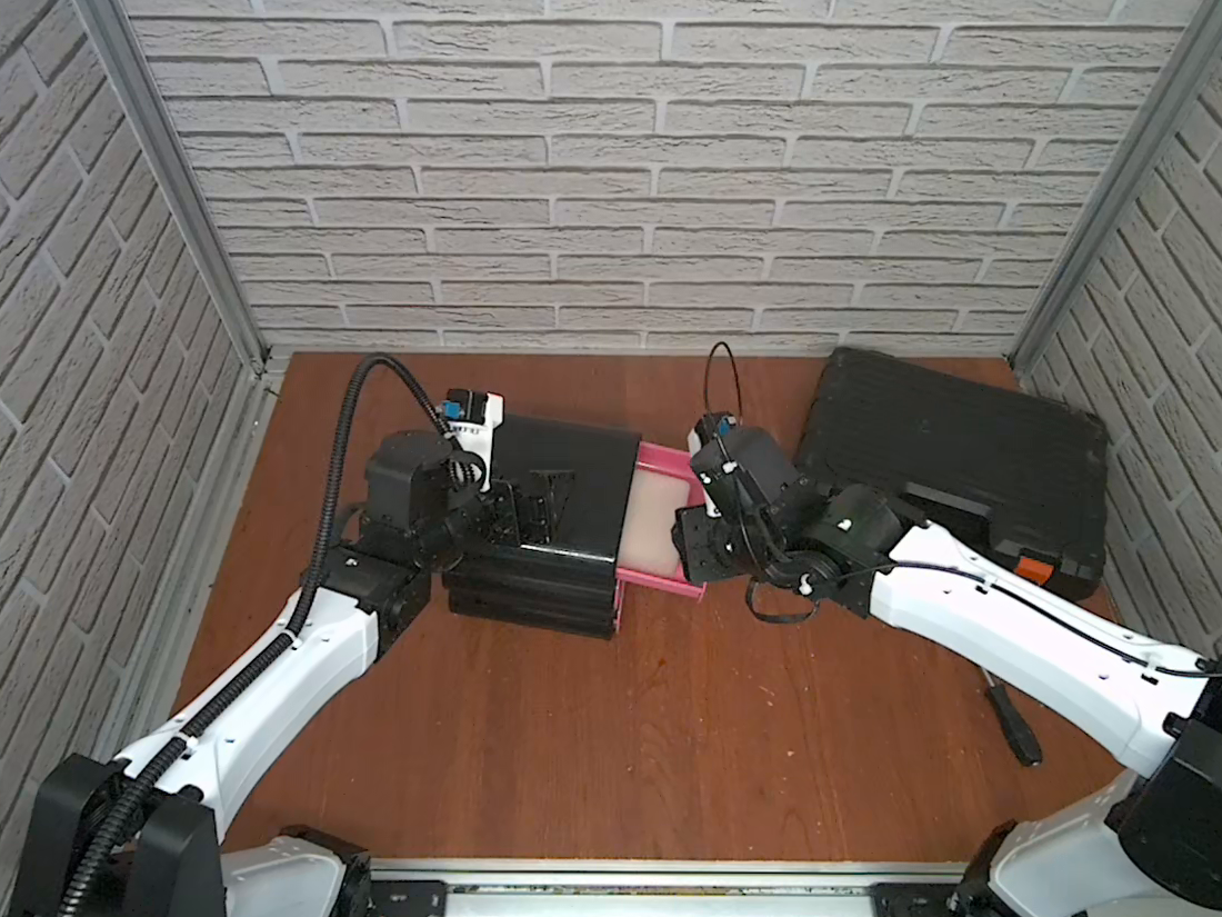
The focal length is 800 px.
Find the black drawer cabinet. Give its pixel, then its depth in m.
(560, 576), 0.812 m
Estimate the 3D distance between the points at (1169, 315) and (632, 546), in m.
0.70
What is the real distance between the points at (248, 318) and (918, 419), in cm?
96.6
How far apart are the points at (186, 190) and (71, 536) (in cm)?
45.6
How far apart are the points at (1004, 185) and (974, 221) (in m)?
0.06
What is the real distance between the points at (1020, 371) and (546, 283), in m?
0.76
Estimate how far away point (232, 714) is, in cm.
47.6
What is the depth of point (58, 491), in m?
0.82
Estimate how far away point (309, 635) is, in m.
0.54
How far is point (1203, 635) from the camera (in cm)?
89.8
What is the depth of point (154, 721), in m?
0.90
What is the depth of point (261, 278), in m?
1.17
